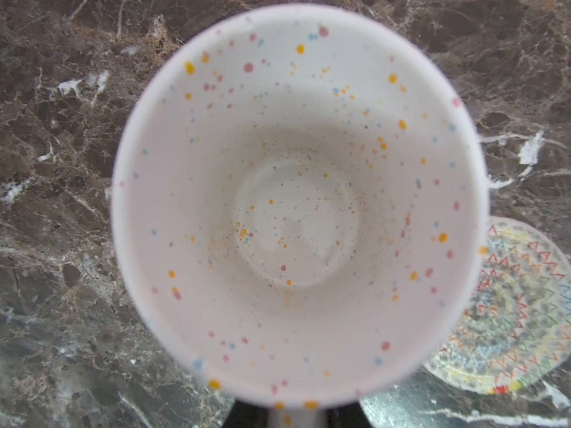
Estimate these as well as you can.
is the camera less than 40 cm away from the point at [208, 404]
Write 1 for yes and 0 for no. 1
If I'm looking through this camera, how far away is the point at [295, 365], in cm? About 6.2 cm.
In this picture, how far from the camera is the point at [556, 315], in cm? 14.1 cm from the camera.
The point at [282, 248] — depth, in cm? The depth is 13.3 cm.
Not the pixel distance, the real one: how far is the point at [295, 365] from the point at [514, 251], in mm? 163 mm or so.
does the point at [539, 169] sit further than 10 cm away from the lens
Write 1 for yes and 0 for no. 1
